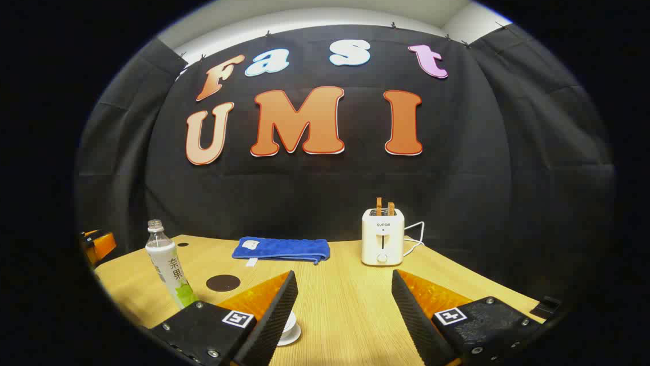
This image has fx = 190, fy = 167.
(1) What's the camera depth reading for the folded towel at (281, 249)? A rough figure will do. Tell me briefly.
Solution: 24 inches or so.
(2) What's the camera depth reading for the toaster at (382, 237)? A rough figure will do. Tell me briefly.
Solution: 19 inches or so.
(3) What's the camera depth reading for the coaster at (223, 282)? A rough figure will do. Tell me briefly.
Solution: 15 inches or so.
